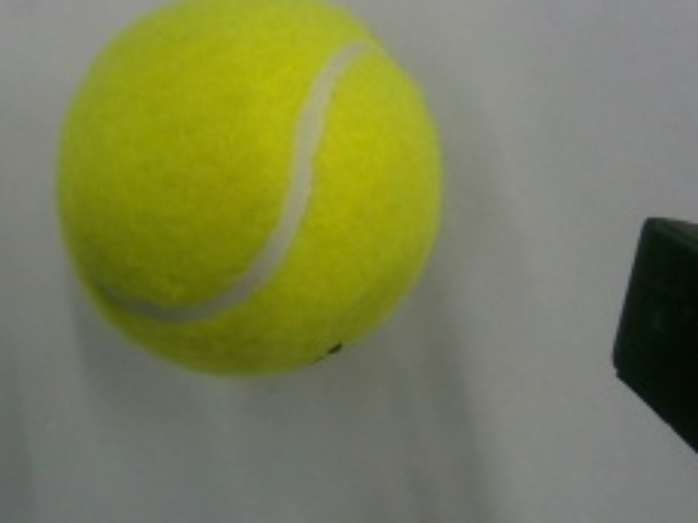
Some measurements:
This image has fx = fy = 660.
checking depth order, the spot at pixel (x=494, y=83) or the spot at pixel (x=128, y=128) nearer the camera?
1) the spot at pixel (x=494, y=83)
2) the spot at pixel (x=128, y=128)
2
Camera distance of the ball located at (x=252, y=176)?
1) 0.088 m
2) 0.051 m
1
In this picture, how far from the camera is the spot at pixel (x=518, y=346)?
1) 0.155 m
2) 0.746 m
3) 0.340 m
1
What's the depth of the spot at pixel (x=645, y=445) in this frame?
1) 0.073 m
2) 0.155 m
2
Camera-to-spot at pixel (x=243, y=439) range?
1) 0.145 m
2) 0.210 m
1
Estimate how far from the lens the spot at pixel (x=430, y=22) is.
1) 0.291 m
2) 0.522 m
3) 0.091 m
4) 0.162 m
4
